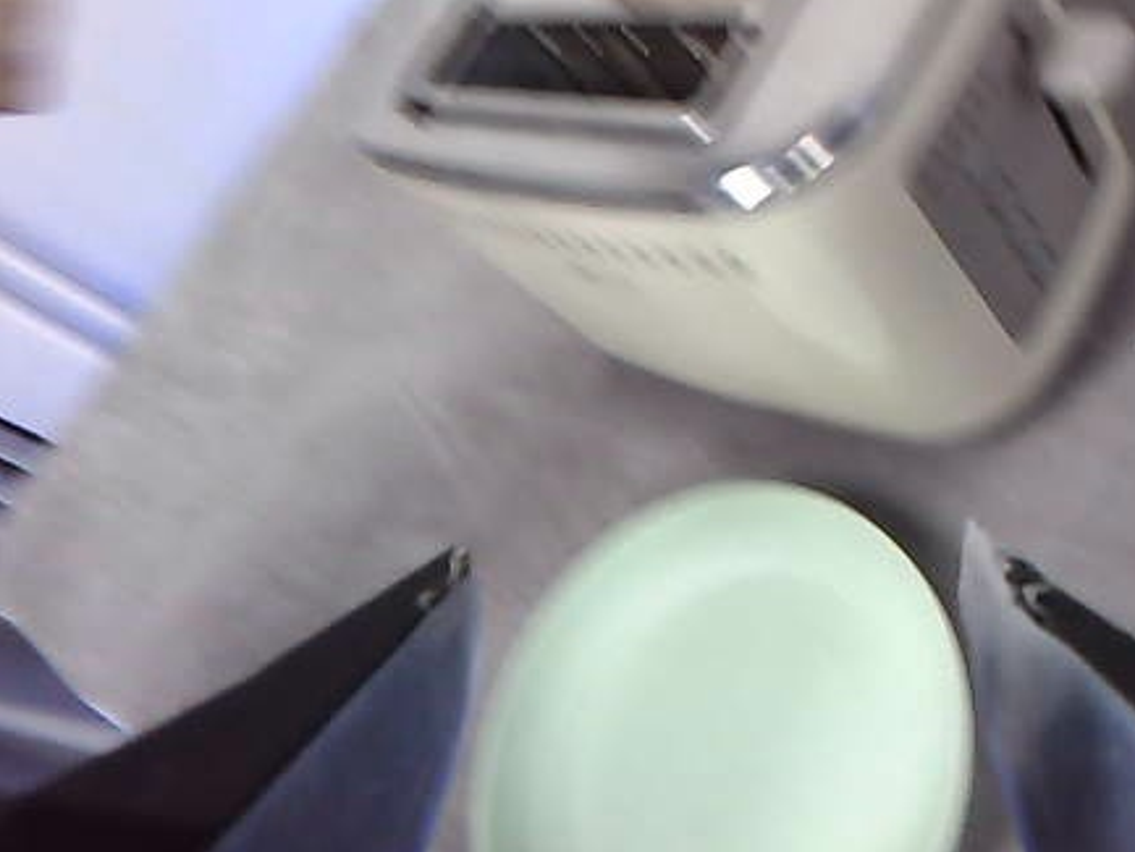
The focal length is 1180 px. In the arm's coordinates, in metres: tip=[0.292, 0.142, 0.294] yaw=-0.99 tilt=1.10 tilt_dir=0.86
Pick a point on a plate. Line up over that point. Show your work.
Plate: pixel (735, 722)
Where the gripper would land: below the image
Offset right in the image ≈ -0.136 m
Offset up in the image ≈ 0.095 m
Image right, in the arm's axes = (cos(yaw), sin(yaw)) = (cos(-0.99), sin(-0.99)) = (0.549, -0.836)
Image up, in the arm's axes = (-sin(yaw), cos(yaw)) = (0.836, 0.549)
Move = offset right × image right + offset up × image up = -0.136 × (0.549, -0.836) + 0.095 × (0.836, 0.549) = (0.005, 0.166) m
Target = tip + move = (0.292, 0.142) + (0.005, 0.166) = (0.297, 0.308) m
Length of the move = √(0.005² + 0.166²) = 0.166 m
Lined up before moving (within 0.02 m)? 0.166 ≥ 0.02, so no
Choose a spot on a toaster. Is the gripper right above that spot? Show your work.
Toaster: pixel (764, 121)
Where the gripper would land: below the image
Offset right in the image ≈ -0.038 m
Offset up in the image ≈ 0.194 m
Image right, in the arm's axes = (cos(yaw), sin(yaw)) = (cos(-0.99), sin(-0.99)) = (0.549, -0.836)
Image up, in the arm's axes = (-sin(yaw), cos(yaw)) = (0.836, 0.549)
Move = offset right × image right + offset up × image up = -0.038 × (0.549, -0.836) + 0.194 × (0.836, 0.549) = (0.141, 0.138) m
Target = tip + move = (0.292, 0.142) + (0.141, 0.138) = (0.433, 0.280) m
Length of the move = √(0.141² + 0.138²) = 0.197 m
Lined up (within 0.02 m)? 0.197 ≥ 0.02, so no
